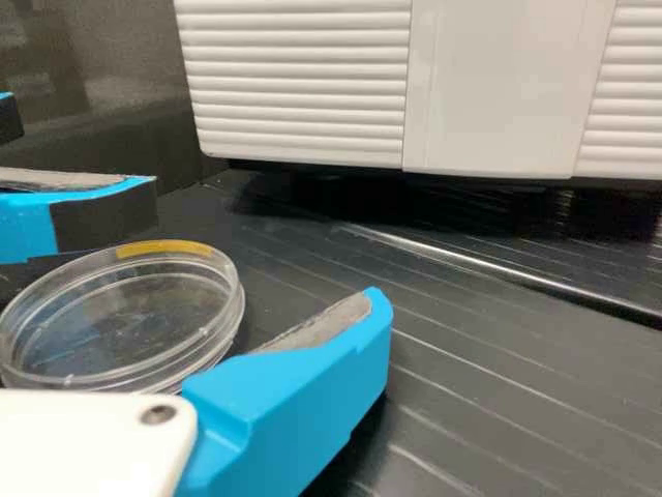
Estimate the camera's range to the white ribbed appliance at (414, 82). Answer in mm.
roughly 220 mm
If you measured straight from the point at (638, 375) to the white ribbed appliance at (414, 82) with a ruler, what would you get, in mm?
roughly 155 mm
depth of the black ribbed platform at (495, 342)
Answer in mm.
roughly 183 mm
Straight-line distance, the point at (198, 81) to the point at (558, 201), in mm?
roughly 231 mm
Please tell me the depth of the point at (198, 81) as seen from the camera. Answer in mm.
roughly 244 mm
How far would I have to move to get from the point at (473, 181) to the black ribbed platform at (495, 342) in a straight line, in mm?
roughly 94 mm
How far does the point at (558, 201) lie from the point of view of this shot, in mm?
roughly 293 mm
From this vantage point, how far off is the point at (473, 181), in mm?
roughly 241 mm
